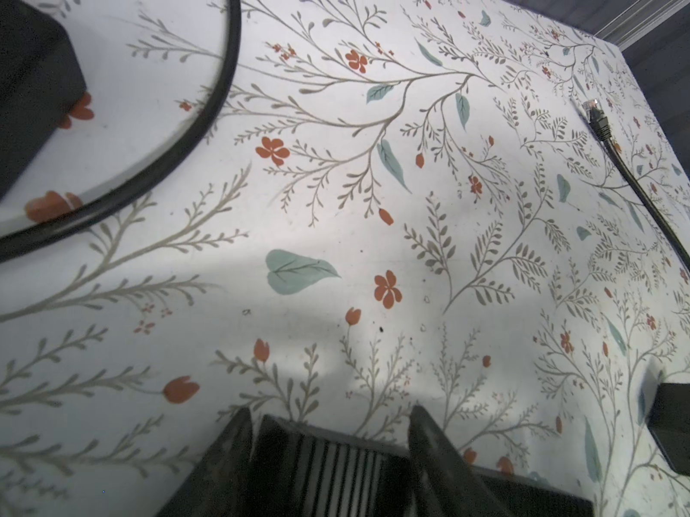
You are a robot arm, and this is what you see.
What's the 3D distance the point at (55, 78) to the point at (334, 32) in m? 0.144
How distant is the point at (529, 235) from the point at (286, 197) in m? 0.180
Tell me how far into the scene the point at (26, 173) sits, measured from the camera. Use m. 0.087
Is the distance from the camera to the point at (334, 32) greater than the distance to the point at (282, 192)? Yes
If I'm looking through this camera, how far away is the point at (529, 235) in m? 0.215
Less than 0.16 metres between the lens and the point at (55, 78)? Yes
